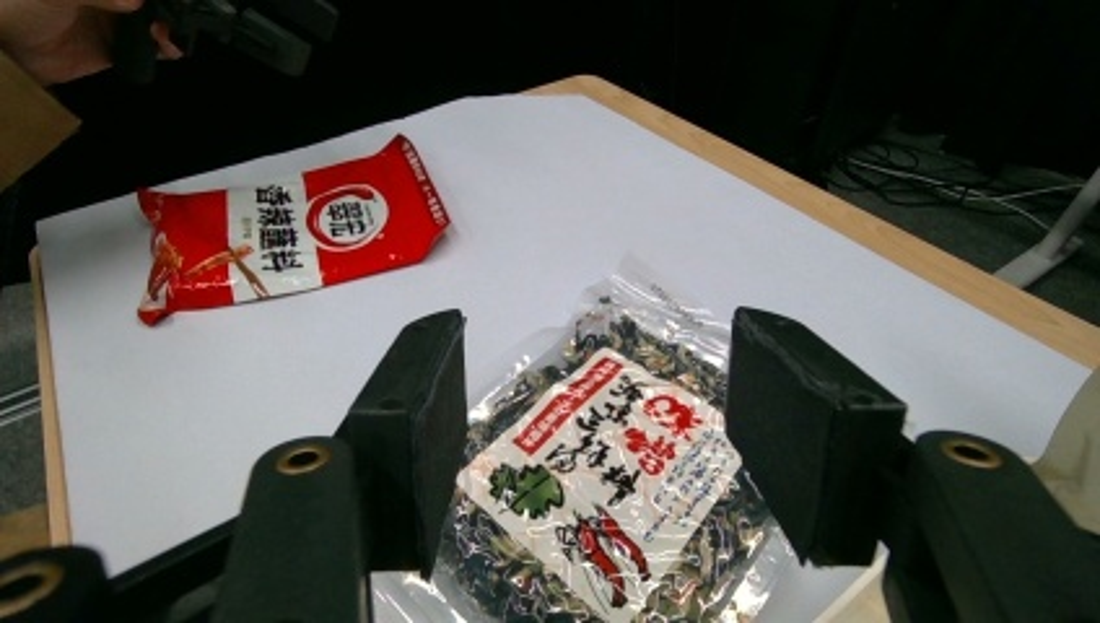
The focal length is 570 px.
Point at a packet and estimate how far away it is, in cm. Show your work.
Location: (297, 234)
Endpoints: (154, 256), (435, 192)
Size in pixels = √((435 - 154)² + (256 - 192)²) = 288 px
Actual size ≈ 20.3 cm
Depth = focal length · actual size / size in pixels = 570 · 20.3 / 288 = 40.2 cm
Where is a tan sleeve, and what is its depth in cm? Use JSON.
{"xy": [40, 123], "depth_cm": 37.2}
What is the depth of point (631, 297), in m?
0.37
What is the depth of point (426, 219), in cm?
43.5
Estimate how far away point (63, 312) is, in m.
0.38
